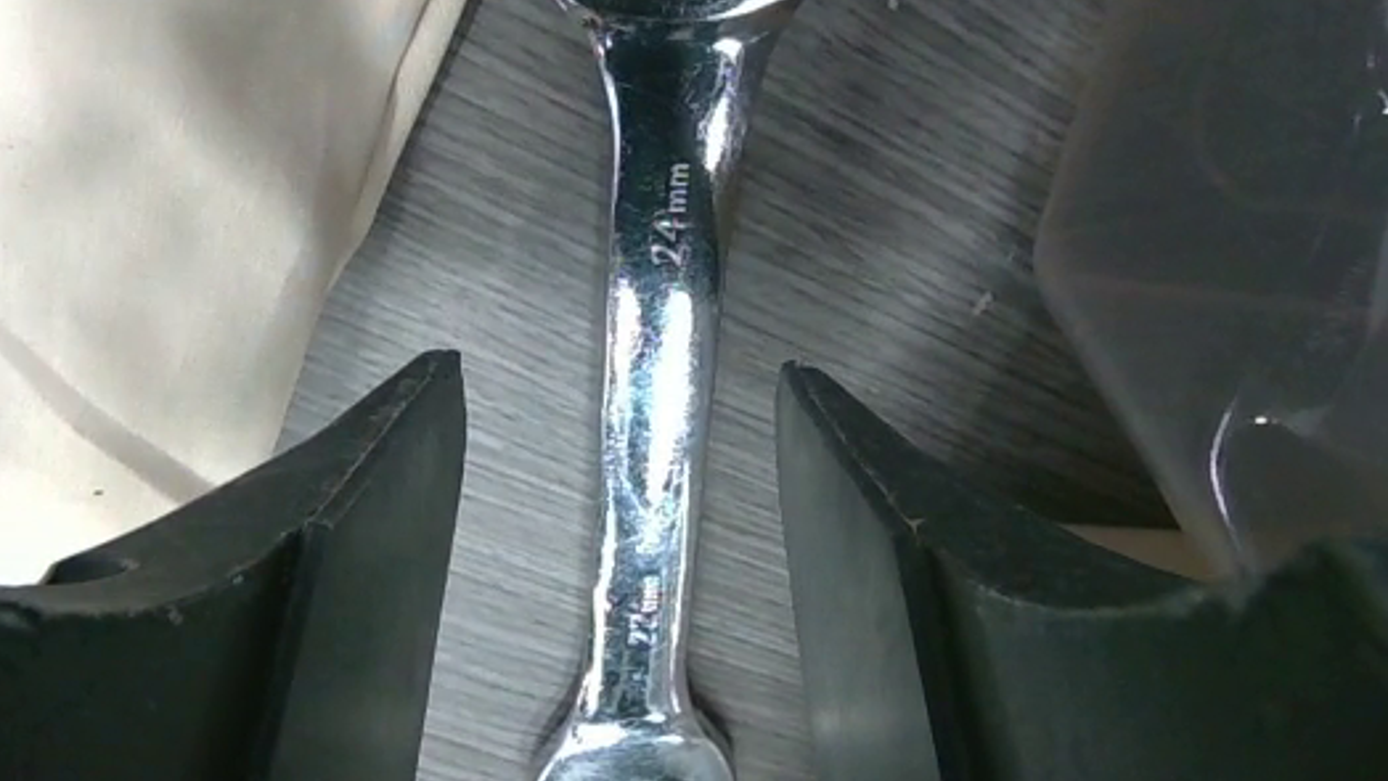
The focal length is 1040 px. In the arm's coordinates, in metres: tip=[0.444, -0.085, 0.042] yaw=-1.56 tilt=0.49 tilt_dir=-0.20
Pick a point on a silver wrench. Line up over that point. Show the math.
Silver wrench: at (671, 231)
Spot straight below the gripper: (603, 314)
Error right in the picture ~ 0.010 m
Error up in the picture ~ 0.015 m
Picture right, in the arm's axes = (cos(yaw), sin(yaw)) = (cos(-1.56), sin(-1.56)) = (0.011, -1.000)
Picture up, in the arm's axes = (-sin(yaw), cos(yaw)) = (1.000, 0.011)
Move = error right * picture right + error up * picture up = 0.010 * (0.011, -1.000) + 0.015 * (1.000, 0.011) = (0.015, -0.010) m
Target = tip + move = (0.444, -0.085) + (0.015, -0.010) = (0.459, -0.095) m
Length of the move = sqrt(0.015**2 + (-0.010)**2) = 0.018 m
Lined up to begin with (within 0.02 m)? 0.018 < 0.02, so yes
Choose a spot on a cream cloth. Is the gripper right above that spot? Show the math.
Cream cloth: at (75, 75)
Spot straight below the gripper: (603, 314)
Error right in the picture ~ -0.062 m
Error up in the picture ~ 0.048 m
Picture right, in the arm's axes = (cos(yaw), sin(yaw)) = (cos(-1.56), sin(-1.56)) = (0.011, -1.000)
Picture up, in the arm's axes = (-sin(yaw), cos(yaw)) = (1.000, 0.011)
Move = error right * picture right + error up * picture up = -0.062 * (0.011, -1.000) + 0.048 * (1.000, 0.011) = (0.047, 0.063) m
Target = tip + move = (0.444, -0.085) + (0.047, 0.063) = (0.491, -0.022) m
Length of the move = sqrt(0.047**2 + 0.063**2) = 0.079 m
Lined up (within 0.02 m)? 0.079 >= 0.02, so no
